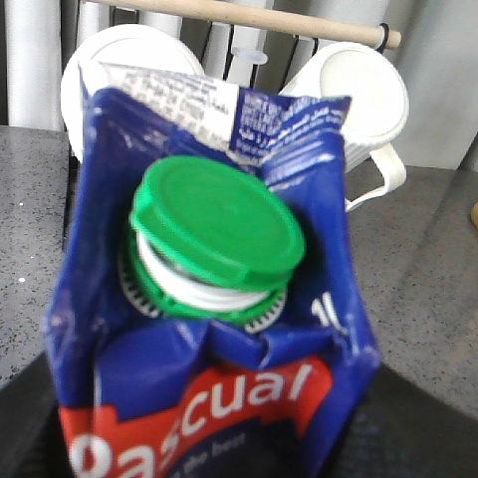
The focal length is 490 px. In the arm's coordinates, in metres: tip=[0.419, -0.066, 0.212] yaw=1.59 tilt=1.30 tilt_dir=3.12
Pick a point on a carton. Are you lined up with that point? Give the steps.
Carton: at (207, 329)
Spot straight below the gripper: (205, 358)
Gap right in the picture ≈ -0.007 m
Gap up in the picture ≈ -0.026 m (measured in the arm's xy plane; from this camera angle, the point appears above the landing spot)
Picture right, in the arm's axes = (cos(yaw), sin(yaw)) = (cos(1.59), sin(1.59)) = (-0.019, 1.000)
Picture up, in the arm's axes = (-sin(yaw), cos(yaw)) = (-1.000, -0.019)
Move = gap right × picture right + gap up × picture up = -0.007 × (-0.019, 1.000) + (-0.026) × (-1.000, -0.019) = (0.026, -0.007) m
Target = tip + move = (0.419, -0.066) + (0.026, -0.007) = (0.445, -0.073) m
Length of the move = √(0.026² + (-0.007)²) = 0.027 m
Lined up (within 0.02 m)? 0.027 ≥ 0.02, so no
